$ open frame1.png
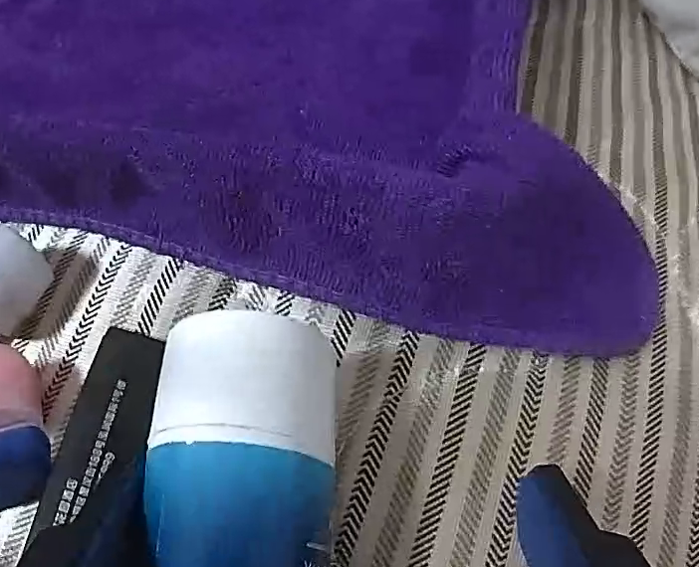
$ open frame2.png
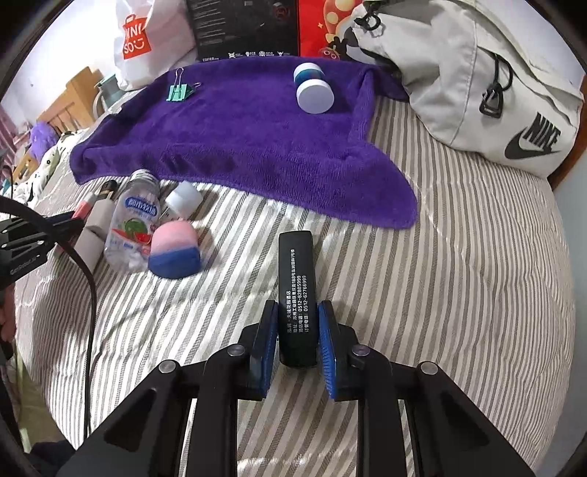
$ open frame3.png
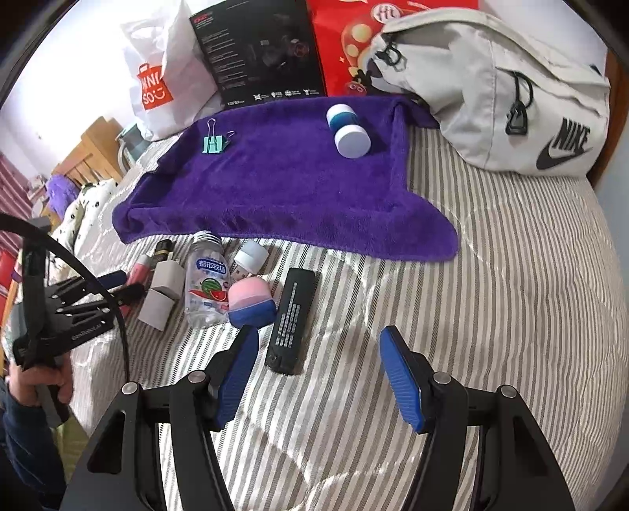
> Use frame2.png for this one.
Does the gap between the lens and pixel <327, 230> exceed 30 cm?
no
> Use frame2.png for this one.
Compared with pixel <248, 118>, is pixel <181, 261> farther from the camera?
no
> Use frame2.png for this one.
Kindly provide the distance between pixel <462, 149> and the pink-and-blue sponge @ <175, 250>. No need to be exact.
It comes to 28 cm.
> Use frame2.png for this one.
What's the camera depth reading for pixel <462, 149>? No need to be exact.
The camera is 18 cm from pixel <462, 149>.
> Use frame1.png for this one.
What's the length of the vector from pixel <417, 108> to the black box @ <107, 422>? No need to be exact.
Approximately 13 cm.
